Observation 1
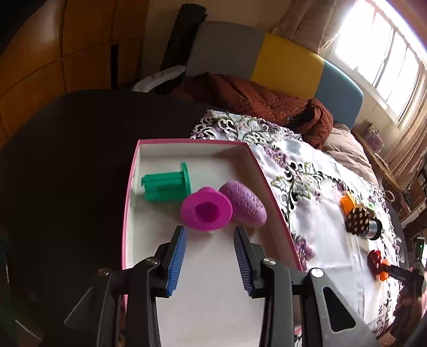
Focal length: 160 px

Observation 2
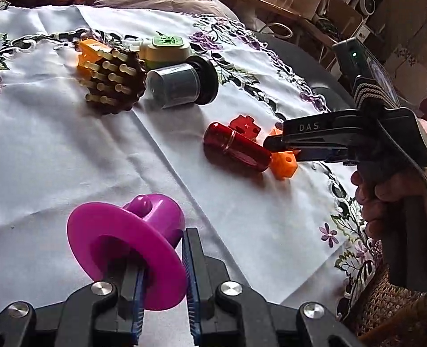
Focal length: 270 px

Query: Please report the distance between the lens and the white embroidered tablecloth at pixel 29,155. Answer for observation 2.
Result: Approximately 17.2 centimetres.
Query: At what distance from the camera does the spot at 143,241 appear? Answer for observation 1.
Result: 17.3 centimetres or so.
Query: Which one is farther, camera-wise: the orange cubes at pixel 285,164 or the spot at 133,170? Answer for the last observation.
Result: The orange cubes at pixel 285,164 sit farther back.
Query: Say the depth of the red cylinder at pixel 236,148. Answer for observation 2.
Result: Looks like 26.9 centimetres.
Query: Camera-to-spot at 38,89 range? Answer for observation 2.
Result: 21.2 centimetres, roughly.
